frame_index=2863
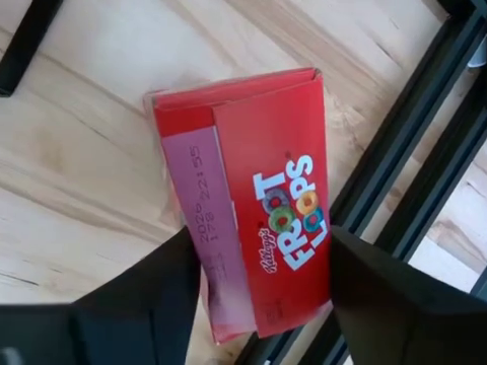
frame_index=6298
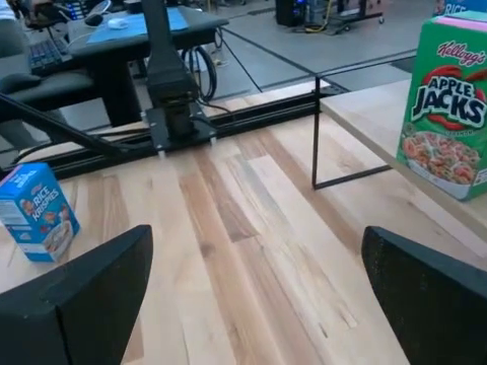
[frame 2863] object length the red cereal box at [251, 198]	7.1 centimetres
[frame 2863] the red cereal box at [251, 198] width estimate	3.8 centimetres
